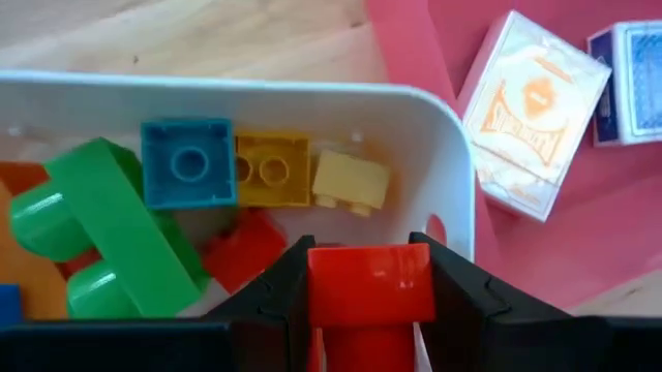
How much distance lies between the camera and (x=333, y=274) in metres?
0.078

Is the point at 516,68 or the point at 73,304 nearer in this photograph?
the point at 73,304

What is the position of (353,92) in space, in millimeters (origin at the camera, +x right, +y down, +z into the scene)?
(6, -29, 101)

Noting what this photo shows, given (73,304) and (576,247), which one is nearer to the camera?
(73,304)

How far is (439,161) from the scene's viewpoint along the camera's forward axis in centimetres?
12.1

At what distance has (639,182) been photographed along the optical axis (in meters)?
0.206

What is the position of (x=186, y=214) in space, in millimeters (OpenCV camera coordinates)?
(-64, 11, 146)

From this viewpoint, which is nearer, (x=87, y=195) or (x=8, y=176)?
(x=87, y=195)

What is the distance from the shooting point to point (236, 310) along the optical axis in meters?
0.060

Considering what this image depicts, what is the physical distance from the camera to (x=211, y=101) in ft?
0.357

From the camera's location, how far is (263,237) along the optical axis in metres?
0.140

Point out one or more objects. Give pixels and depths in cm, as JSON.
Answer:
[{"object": "red block", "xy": [369, 284], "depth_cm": 7.8}, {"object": "white tray", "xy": [309, 98], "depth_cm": 10.7}]

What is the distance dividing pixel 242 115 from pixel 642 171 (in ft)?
0.787

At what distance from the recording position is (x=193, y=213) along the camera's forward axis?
0.147m

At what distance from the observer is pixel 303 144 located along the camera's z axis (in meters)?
0.151

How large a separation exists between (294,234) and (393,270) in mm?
99

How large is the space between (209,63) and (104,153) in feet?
0.274

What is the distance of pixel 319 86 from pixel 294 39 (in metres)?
0.091
